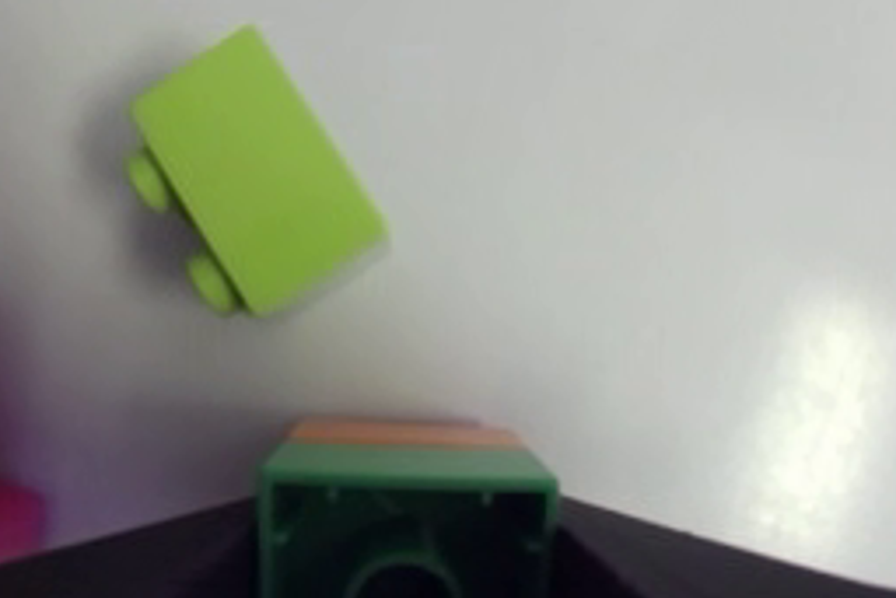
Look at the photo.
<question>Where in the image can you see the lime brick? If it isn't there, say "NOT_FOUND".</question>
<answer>(253, 169)</answer>
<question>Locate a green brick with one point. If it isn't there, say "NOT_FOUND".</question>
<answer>(404, 589)</answer>
